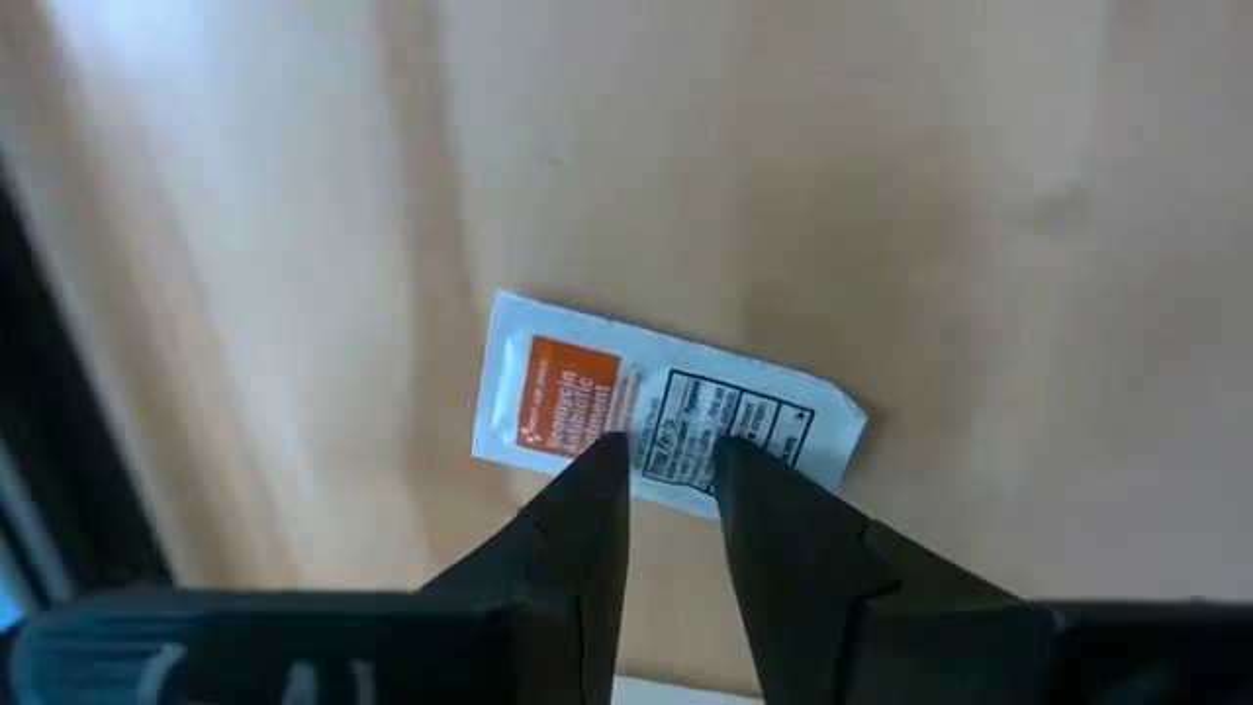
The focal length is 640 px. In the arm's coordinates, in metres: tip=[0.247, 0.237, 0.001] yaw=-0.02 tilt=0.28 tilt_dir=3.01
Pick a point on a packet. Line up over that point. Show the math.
Packet: pixel (662, 410)
Going straight down, the gripper lands at: (689, 468)
Gap right in the image ≈ -0.003 m
Gap up in the image ≈ 0.014 m
Image right, in the arm's axes = (cos(yaw), sin(yaw)) = (cos(-0.02), sin(-0.02)) = (1.000, -0.020)
Image up, in the arm's axes = (-sin(yaw), cos(yaw)) = (0.020, 1.000)
Move = gap right × image right + gap up × image up = -0.003 × (1.000, -0.020) + 0.014 × (0.020, 1.000) = (-0.003, 0.014) m
Target = tip + move = (0.247, 0.237) + (-0.003, 0.014) = (0.244, 0.251) m
Distance to move = √((-0.003)² + 0.014²) = 0.014 m
Lined up before the move (within 0.02 m)? 0.014 < 0.02, so yes
